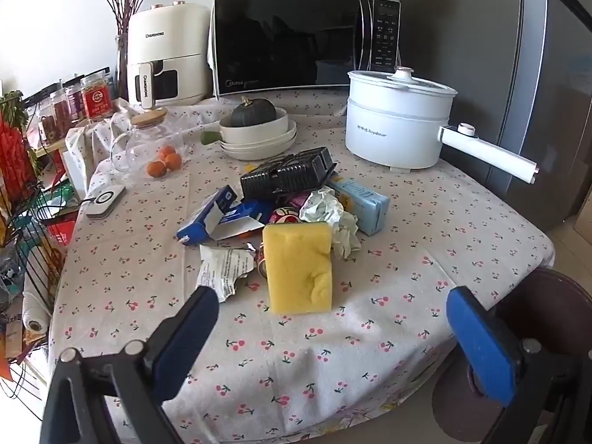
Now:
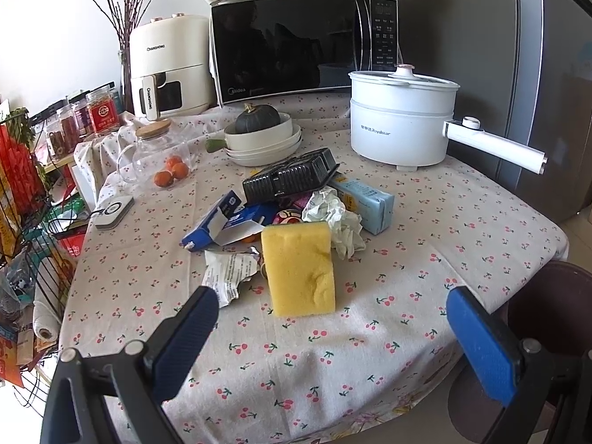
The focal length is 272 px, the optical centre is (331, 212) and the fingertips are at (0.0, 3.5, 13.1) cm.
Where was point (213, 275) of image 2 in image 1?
[209, 271]
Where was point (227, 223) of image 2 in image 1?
[223, 218]
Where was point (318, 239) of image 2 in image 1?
[319, 240]
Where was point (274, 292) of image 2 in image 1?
[272, 290]
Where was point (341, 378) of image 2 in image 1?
[337, 375]
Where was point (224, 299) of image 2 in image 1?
[221, 295]
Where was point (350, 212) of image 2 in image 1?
[346, 213]
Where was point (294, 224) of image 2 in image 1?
[293, 223]
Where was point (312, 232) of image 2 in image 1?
[314, 233]
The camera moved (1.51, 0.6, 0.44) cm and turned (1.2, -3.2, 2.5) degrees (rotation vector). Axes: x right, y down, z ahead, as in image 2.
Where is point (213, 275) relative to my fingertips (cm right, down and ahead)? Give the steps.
In image 1: (209, 271)
Lens distortion: large, but it has little effect on this depth
With the camera's turn undone = (209, 271) rotated by (-1.2, 3.2, -2.5) degrees = (229, 280)
Shift in x = 229 - 213 = 16 px
Pixels from centre = 229 - 331 = -102 px
Depth = (focal length * move right - pixels from centre * move ahead) / shift = (272 * 1.51 - (-102) * 0.44) / 16 = (410.72 - (-44.88)) / 16 = 455.6 / 16 = 28.5 cm
Right of the camera ~ -13.5 cm
Down from the camera ~ 7.2 cm
From the fingertips = (right, down, depth) - fingertips = (-13.5, 7.2, 28.5) - (0.0, 3.5, 13.1) = (-13.5, 3.7, 15.4) cm
If I closed now, would that point be between the fingertips? no
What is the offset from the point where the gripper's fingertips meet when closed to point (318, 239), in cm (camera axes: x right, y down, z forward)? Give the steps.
In image 1: (319, 240)
Lens distortion: small
With the camera's turn undone = (319, 240) rotated by (-1.2, 3.2, -2.5) degrees = (336, 246)
Shift in x = 336 - 318 = 18 px
Pixels from centre = 336 - 331 = 5 px
Depth = (focal length * move right - pixels from centre * move ahead) / shift = (272 * 1.51 - 5 * 0.44) / 18 = (410.72 - 2.2) / 18 = 408.52 / 18 = 22.7 cm
Right of the camera = (x - centre x) * depth / focal length = (318 - 331) * 22.7 / 272 = -1.1 cm
Down from the camera = (y - centre y) * depth / focal length = (239 - 212) * 22.7 / 272 = 2.3 cm
From the fingertips = (right, down, depth) - fingertips = (-1.1, 2.3, 22.7) - (0.0, 3.5, 13.1) = (-1.1, -1.2, 9.6) cm
If I closed now, would that point be between the fingertips? no
